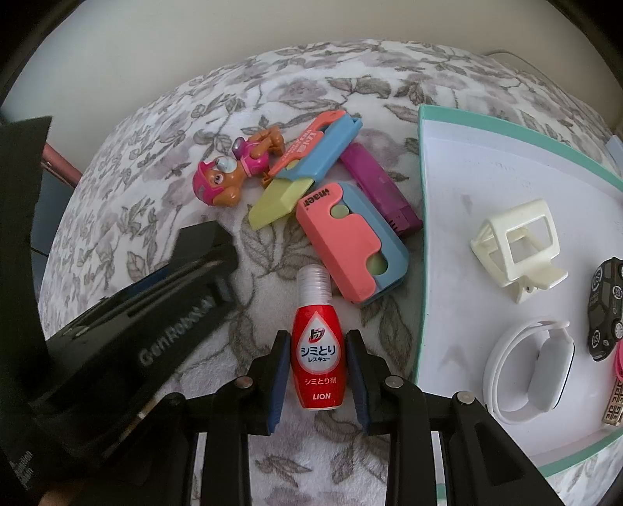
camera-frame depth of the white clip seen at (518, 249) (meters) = 0.111
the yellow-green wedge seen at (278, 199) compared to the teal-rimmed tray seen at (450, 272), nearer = teal-rimmed tray
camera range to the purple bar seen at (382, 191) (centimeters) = 14.0
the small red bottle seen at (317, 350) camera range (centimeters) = 10.8
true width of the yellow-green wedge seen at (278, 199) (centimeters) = 3.9
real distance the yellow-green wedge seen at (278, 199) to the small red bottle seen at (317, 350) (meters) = 0.093
